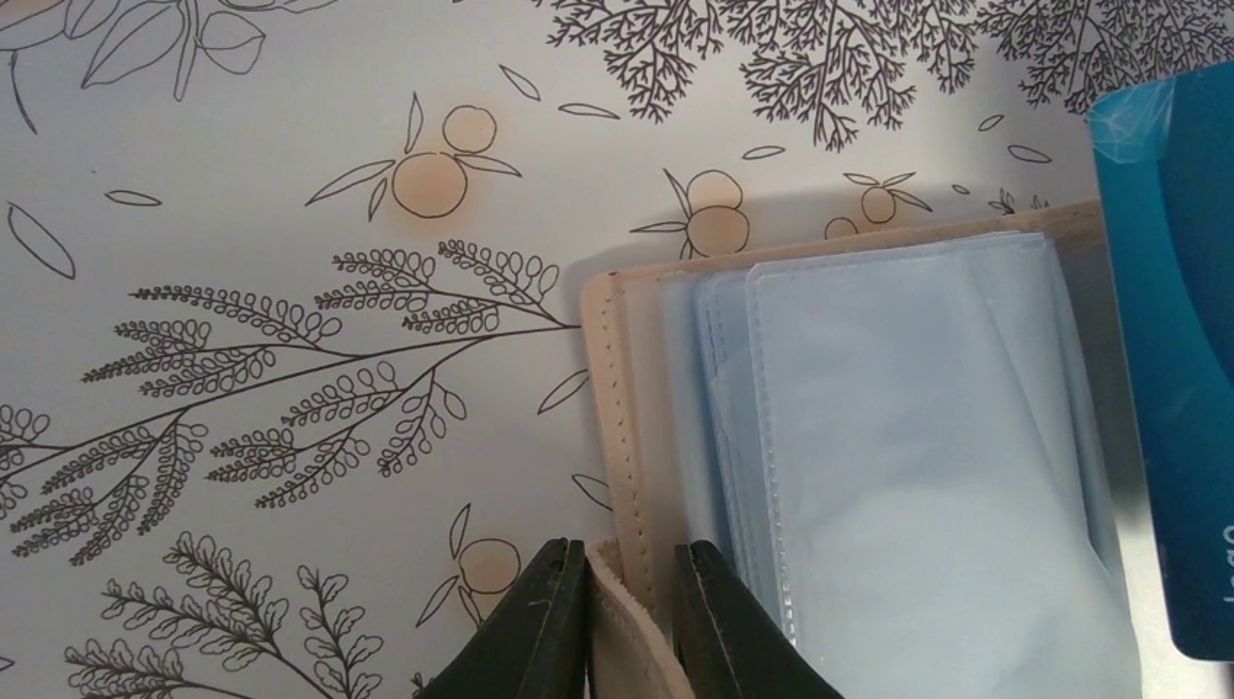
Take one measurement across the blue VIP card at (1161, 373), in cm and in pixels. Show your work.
Physical span ≈ 7.2 cm
Opposite edges: (1161, 80), (1161, 573)
Span in pixels = 573 - 80 = 493 px
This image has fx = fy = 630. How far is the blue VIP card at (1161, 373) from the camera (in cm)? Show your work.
Depth = focal length × physical span / span in pixels = 630 × 7.2 / 493 = 9.2 cm
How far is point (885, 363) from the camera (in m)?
0.095
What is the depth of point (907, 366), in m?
0.095
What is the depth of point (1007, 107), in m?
0.116
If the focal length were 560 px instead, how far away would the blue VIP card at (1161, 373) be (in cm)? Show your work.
Depth = focal length × physical span / span in pixels = 560 × 7.2 / 493 = 8.2 cm
